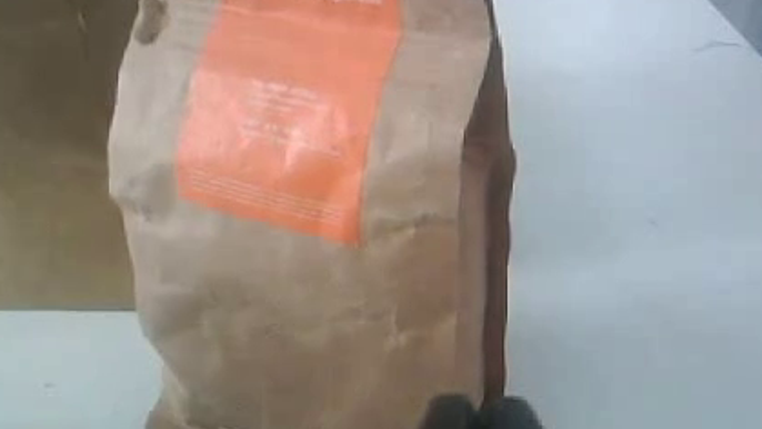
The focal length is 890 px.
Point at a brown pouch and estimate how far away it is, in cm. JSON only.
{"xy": [313, 155], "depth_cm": 26.5}
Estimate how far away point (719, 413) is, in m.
0.344
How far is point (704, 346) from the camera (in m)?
0.374
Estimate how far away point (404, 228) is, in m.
0.257
